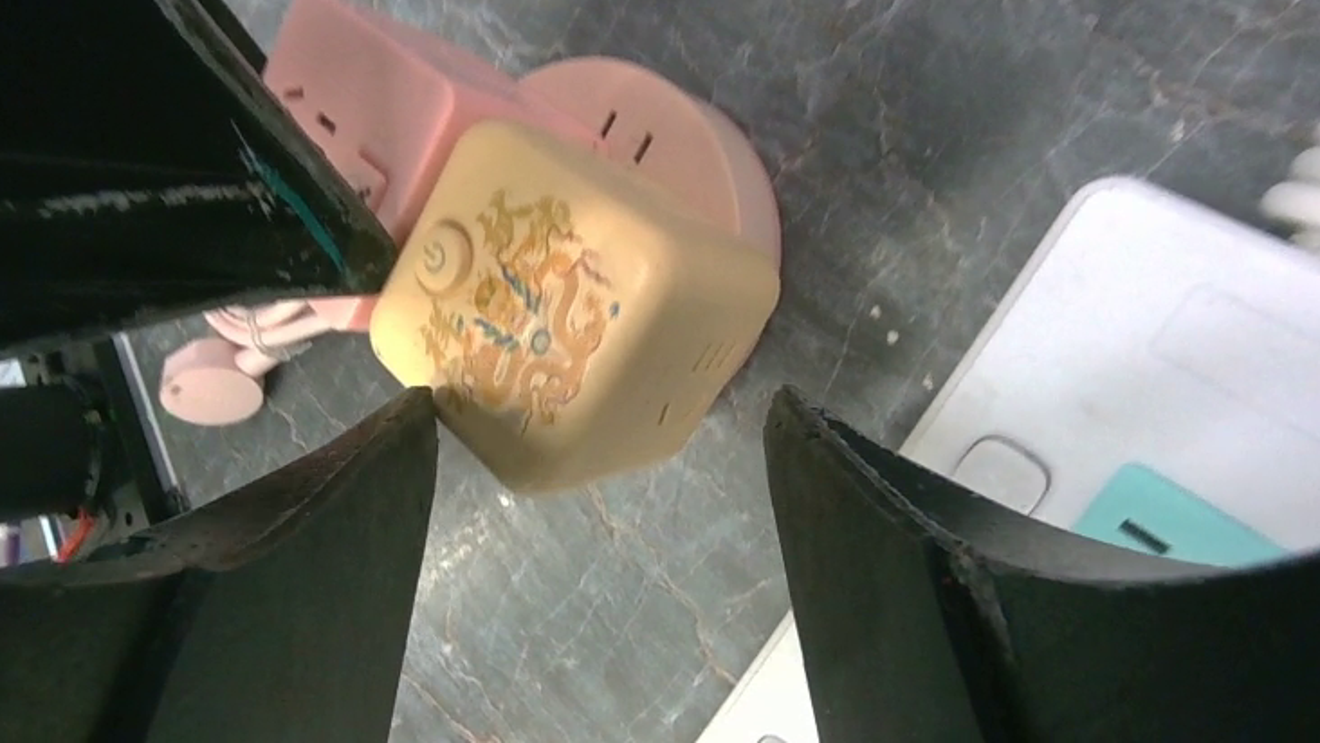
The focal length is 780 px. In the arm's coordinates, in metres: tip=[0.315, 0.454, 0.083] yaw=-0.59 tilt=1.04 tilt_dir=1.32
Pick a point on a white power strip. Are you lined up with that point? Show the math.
White power strip: at (1173, 356)
Going straight down, the gripper lands at: (601, 400)
Error right in the picture ≈ 0.095 m
Error up in the picture ≈ 0.008 m
Picture right, in the arm's axes = (cos(yaw), sin(yaw)) = (cos(-0.59), sin(-0.59)) = (0.831, -0.556)
Picture up, in the arm's axes = (-sin(yaw), cos(yaw)) = (0.556, 0.831)
Move = error right × picture right + error up × picture up = 0.095 × (0.831, -0.556) + 0.008 × (0.556, 0.831) = (0.083, -0.046) m
Goal = tip + move = (0.315, 0.454) + (0.083, -0.046) = (0.398, 0.408) m
Distance to move = √(0.083² + (-0.046)²) = 0.095 m
Lined up (within 0.02 m)? 0.095 ≥ 0.02, so no
